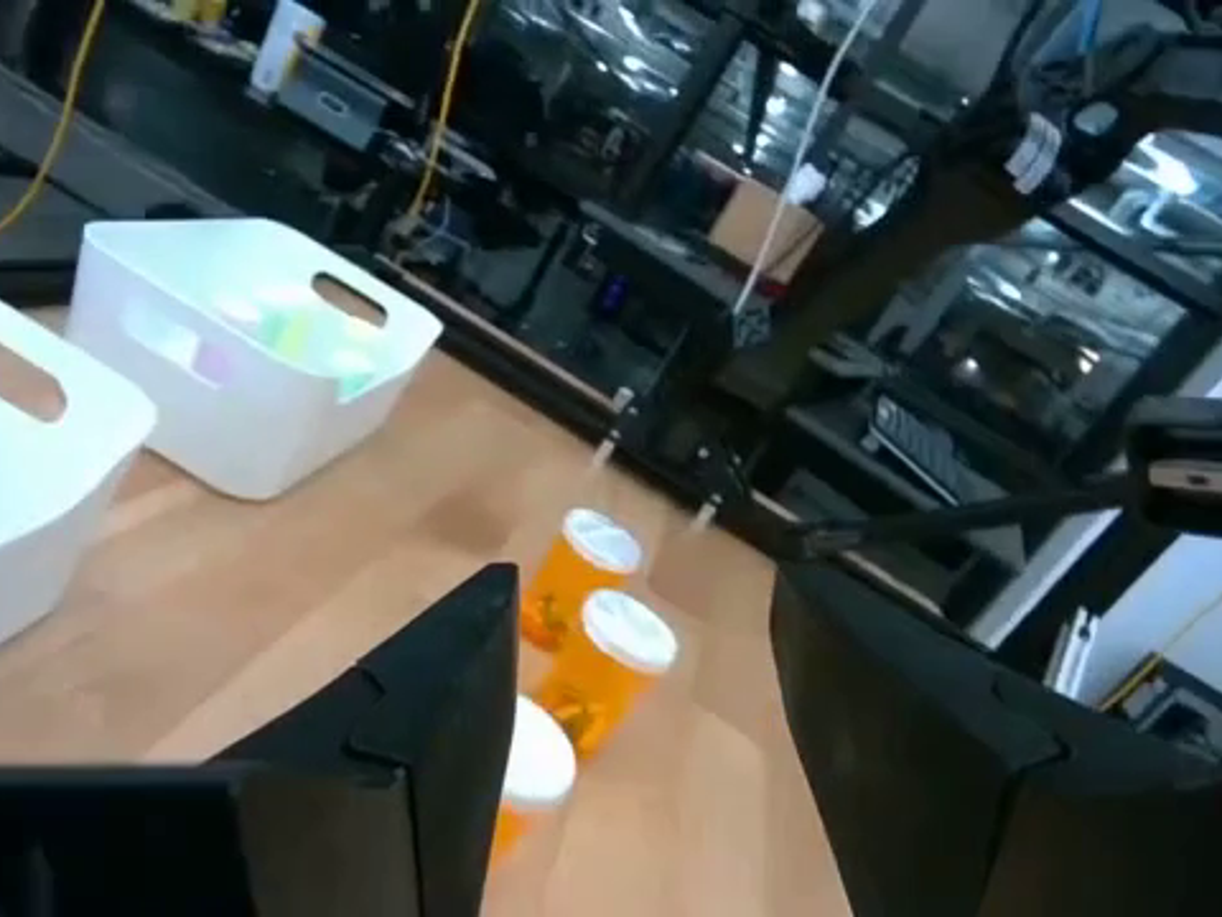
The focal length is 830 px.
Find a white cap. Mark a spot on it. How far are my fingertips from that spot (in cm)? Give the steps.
Where the fingertips would meet: at (636, 610), depth ≈ 11.0 cm
White cap: at (630, 632), depth ≈ 36.7 cm
Ahead = object depth − fingertip depth = 36.7 − 11.0 = 25.7 cm
Right of the fingertips ≈ 2.1 cm
Down from the fingertips ≈ 5.5 cm
Distance = √(ahead² + right² + down²) = √(25.7² + 2.1² + 5.5²) = 26.4 cm
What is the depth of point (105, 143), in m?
3.14
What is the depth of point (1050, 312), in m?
2.66
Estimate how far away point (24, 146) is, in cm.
275.5
